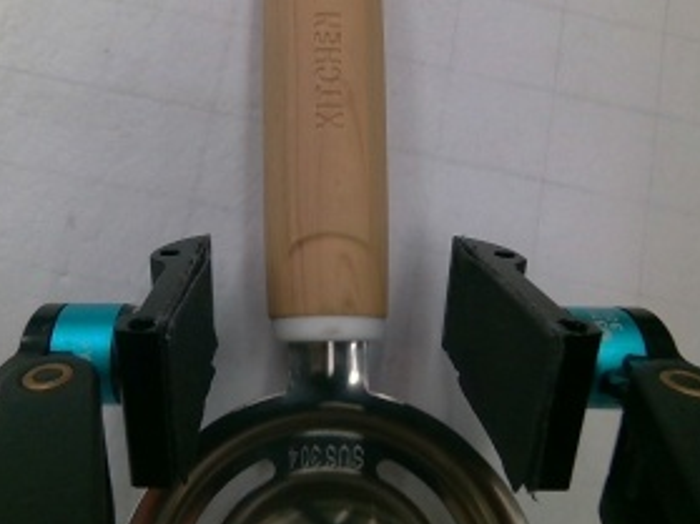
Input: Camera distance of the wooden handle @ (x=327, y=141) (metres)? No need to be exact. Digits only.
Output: 0.09
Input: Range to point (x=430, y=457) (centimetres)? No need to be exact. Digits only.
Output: 8
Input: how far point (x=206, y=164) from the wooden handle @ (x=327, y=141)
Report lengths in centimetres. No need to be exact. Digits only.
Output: 3
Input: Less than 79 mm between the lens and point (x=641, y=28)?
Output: No.
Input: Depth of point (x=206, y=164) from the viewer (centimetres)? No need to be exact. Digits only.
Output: 11
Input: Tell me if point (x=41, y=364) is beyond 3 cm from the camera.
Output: Yes.
